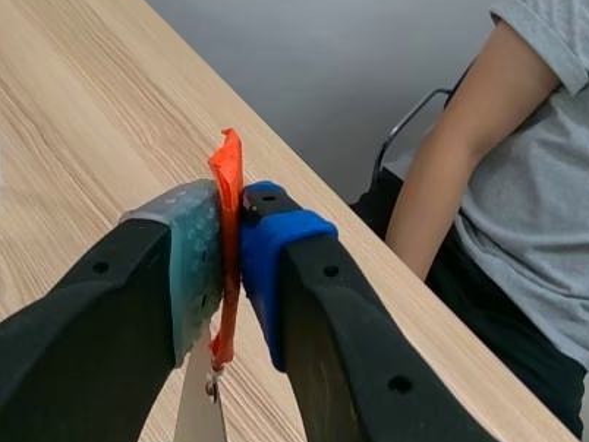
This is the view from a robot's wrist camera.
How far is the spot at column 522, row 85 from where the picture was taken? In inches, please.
The estimated depth of the spot at column 522, row 85 from the camera is 26.9 in.
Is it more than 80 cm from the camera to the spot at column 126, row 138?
no
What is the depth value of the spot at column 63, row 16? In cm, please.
Along the camera's viewing axis, the spot at column 63, row 16 is 64.0 cm out.
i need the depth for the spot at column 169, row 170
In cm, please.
In camera coordinates, the spot at column 169, row 170 has a depth of 55.4 cm.
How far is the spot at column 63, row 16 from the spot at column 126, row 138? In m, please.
The straight-line distance between the spot at column 63, row 16 and the spot at column 126, row 138 is 0.198 m.
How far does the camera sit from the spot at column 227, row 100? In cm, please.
From the viewpoint of this photo, the spot at column 227, row 100 is 63.8 cm away.
